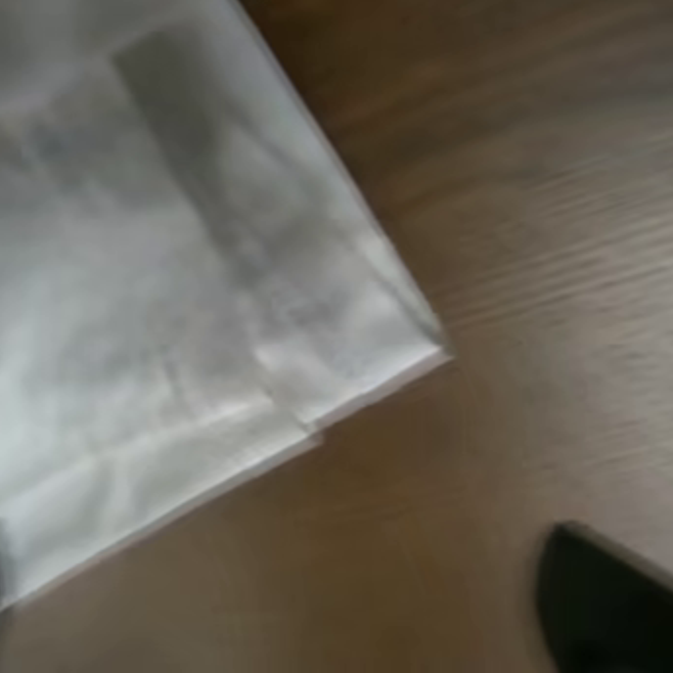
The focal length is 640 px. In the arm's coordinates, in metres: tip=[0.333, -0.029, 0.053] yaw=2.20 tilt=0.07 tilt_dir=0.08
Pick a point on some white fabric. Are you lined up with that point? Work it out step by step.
White fabric: pixel (65, 314)
Where the gripper would land: (277, 337)
Gap right in the picture ≈ -0.051 m
Gap up in the picture ≈ 0.005 m
Picture right, in the arm's axes = (cos(yaw), sin(yaw)) = (cos(2.20), sin(2.20)) = (-0.589, 0.808)
Picture up, in the arm's axes = (-sin(yaw), cos(yaw)) = (-0.808, -0.589)
Move = gap right * picture right + gap up * picture up = -0.051 * (-0.589, 0.808) + 0.005 * (-0.808, -0.589) = (0.026, -0.044) m
Target = tip + move = (0.333, -0.029) + (0.026, -0.044) = (0.359, -0.073) m
Distance to move = sqrt(0.026^2 + (-0.044)^2) = 0.051 m
Lined up (within 0.02 m)? 0.051 >= 0.02, so no
